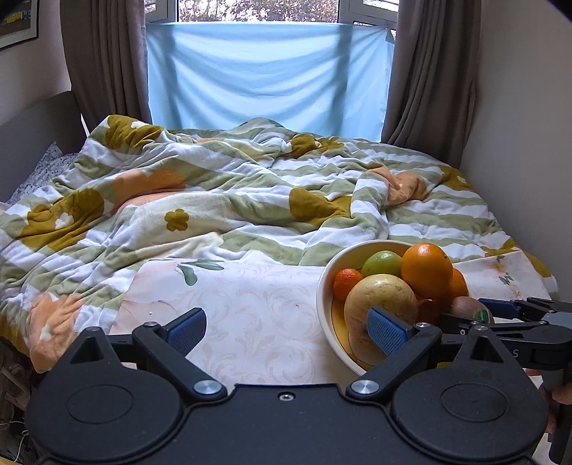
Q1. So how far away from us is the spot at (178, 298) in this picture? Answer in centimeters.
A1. 28.2 cm

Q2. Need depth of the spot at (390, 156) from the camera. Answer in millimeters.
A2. 1007 mm

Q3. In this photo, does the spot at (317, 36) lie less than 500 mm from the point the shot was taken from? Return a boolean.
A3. False

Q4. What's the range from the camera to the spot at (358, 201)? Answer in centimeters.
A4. 65.7 cm

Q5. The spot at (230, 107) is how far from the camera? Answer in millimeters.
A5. 1227 mm

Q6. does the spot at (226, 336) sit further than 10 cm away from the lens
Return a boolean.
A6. True

